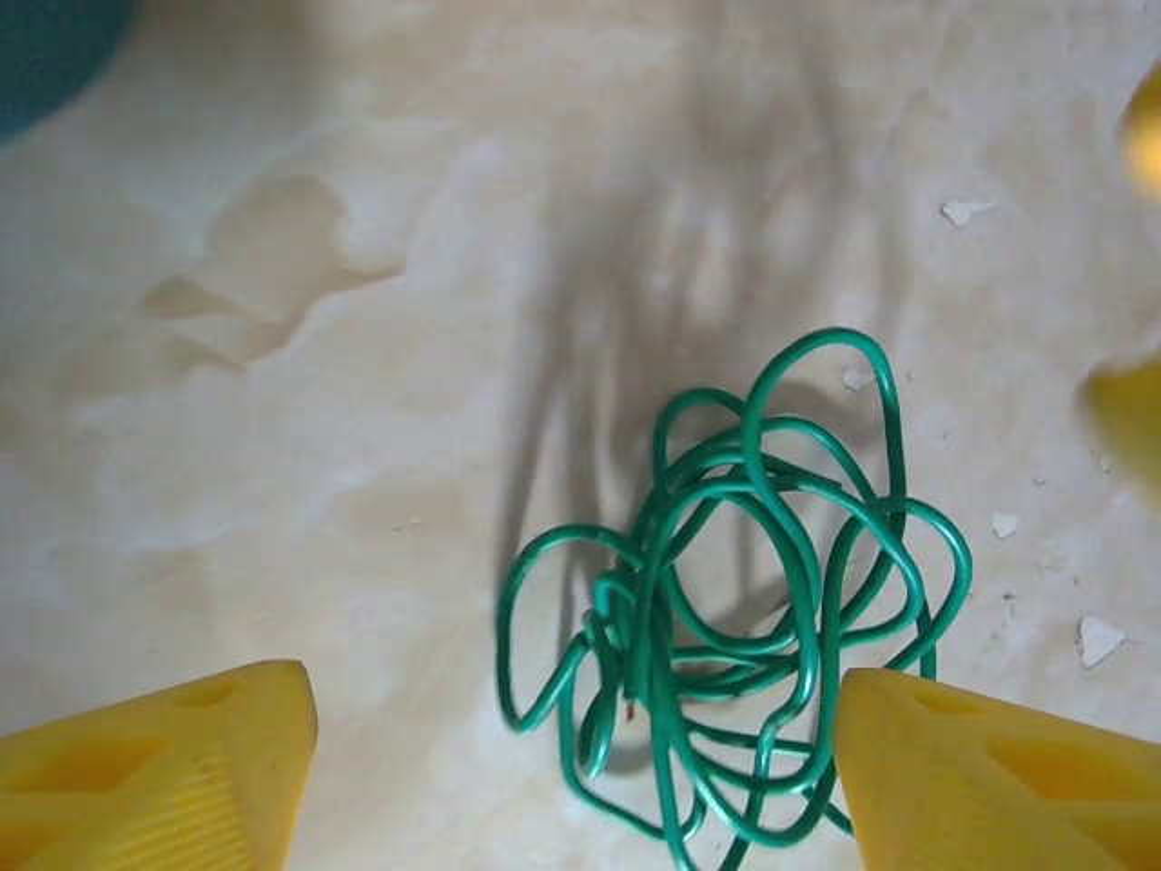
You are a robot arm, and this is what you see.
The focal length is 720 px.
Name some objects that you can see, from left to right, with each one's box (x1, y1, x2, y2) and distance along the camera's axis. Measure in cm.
green wire bundle: [495, 328, 972, 869]; 16.3 cm
yellow object: [1079, 356, 1161, 504]; 6.8 cm

